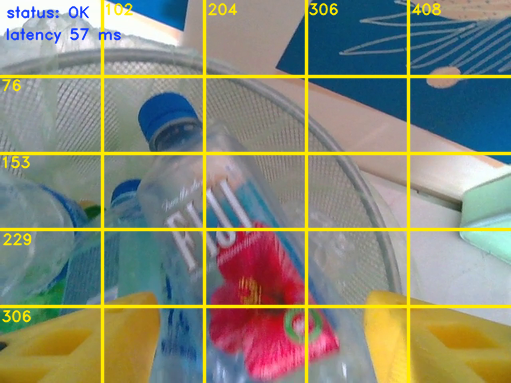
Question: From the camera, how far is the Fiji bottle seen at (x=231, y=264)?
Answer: 11.8 cm

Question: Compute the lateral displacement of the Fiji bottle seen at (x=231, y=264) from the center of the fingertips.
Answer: Left: 1.1 cm

